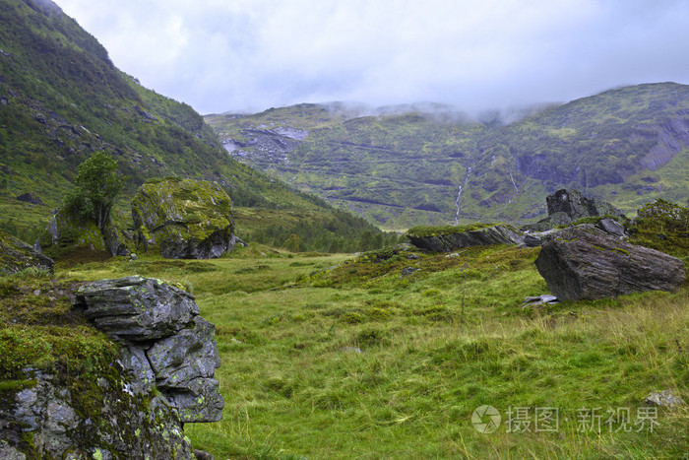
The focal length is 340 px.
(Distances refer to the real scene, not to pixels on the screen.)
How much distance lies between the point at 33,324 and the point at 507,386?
9234 millimetres

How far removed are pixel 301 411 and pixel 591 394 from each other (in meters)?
6.84

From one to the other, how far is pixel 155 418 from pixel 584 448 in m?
6.32

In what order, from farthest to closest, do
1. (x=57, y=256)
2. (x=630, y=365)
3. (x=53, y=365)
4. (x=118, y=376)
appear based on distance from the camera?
(x=57, y=256), (x=630, y=365), (x=118, y=376), (x=53, y=365)

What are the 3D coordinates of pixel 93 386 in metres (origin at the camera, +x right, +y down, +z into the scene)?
(-3.19, 1.98, 4.36)

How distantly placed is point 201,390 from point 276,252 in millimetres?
60944

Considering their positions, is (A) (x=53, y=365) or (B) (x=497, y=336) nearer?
(A) (x=53, y=365)

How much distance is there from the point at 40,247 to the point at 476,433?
4867cm

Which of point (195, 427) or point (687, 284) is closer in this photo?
point (195, 427)

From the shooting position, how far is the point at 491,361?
934cm

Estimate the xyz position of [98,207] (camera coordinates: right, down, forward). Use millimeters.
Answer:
(-30829, -2842, 43125)

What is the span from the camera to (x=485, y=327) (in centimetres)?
1326

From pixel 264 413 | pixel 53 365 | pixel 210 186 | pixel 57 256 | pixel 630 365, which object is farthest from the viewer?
pixel 210 186

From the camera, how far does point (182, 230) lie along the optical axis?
48.6 meters

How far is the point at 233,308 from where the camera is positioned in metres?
24.2

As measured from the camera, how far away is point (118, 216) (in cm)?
6769

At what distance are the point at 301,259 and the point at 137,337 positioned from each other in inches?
1997

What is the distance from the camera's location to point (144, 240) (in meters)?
47.4

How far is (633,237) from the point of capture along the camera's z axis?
1972cm

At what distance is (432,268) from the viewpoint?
2977 cm

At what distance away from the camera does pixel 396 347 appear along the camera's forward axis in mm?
12789

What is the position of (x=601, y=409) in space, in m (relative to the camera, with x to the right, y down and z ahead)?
(4.68, 3.26, 6.24)

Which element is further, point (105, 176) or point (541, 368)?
point (105, 176)
